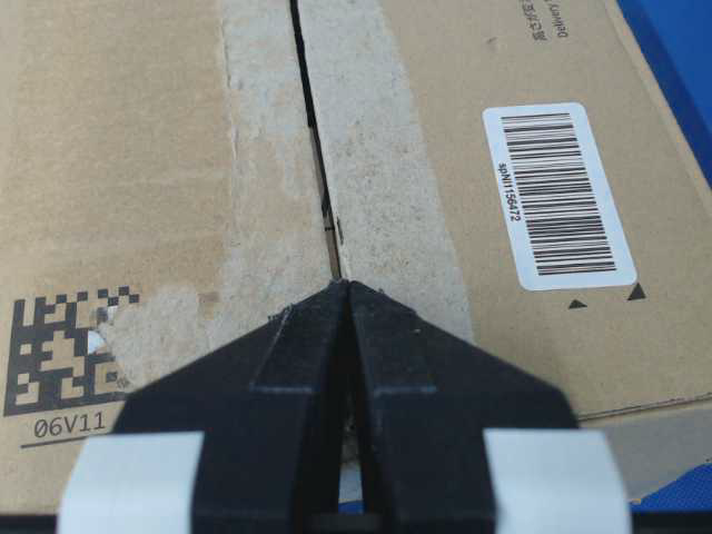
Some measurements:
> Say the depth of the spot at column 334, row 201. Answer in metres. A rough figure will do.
0.17
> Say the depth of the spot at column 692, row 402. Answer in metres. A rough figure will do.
0.15
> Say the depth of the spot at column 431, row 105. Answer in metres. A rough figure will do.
0.19
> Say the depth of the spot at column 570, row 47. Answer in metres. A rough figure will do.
0.20
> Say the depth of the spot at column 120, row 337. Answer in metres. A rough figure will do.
0.16
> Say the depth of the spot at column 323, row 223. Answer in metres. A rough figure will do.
0.18
